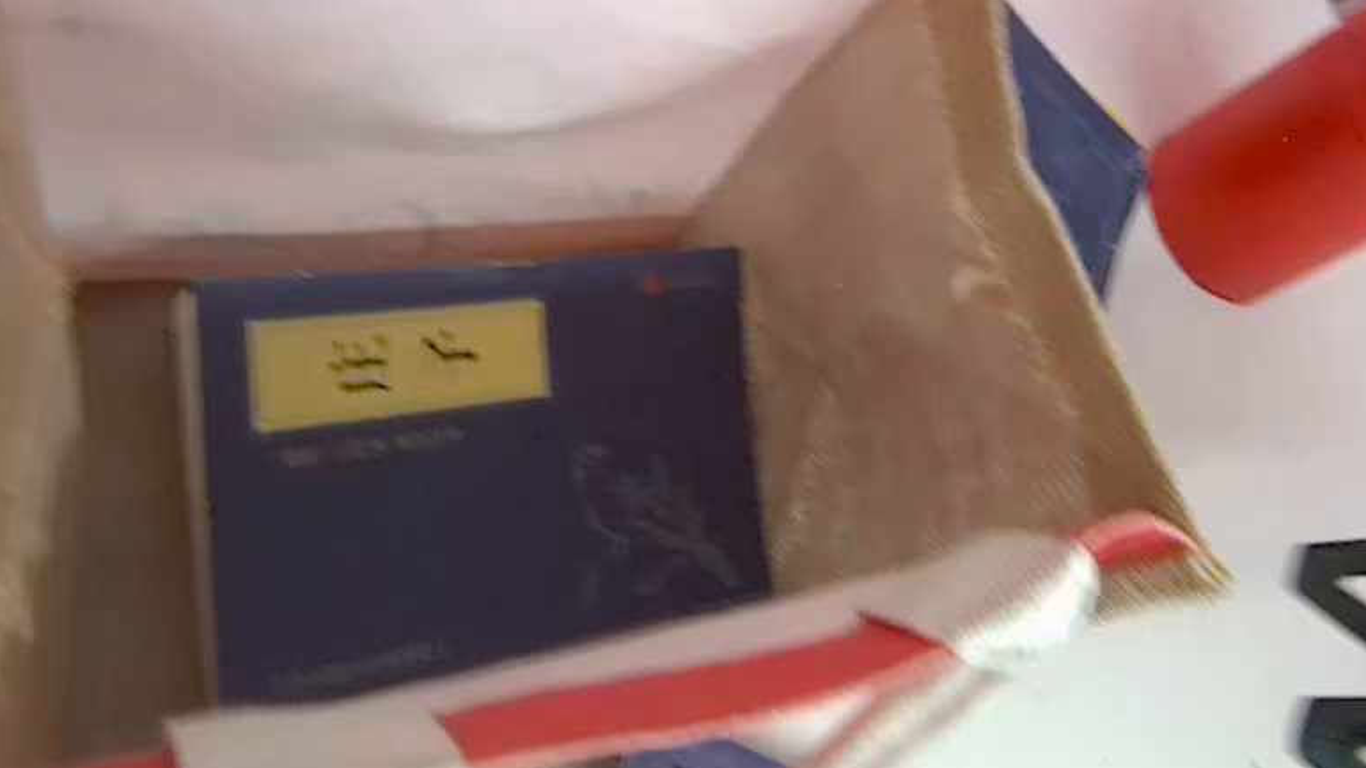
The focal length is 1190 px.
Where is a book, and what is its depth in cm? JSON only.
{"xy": [472, 444], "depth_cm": 38.7}
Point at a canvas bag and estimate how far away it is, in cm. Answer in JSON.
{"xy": [307, 7], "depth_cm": 29.2}
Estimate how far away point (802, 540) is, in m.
0.420
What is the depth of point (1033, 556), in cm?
24.8
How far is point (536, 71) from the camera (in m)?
0.345
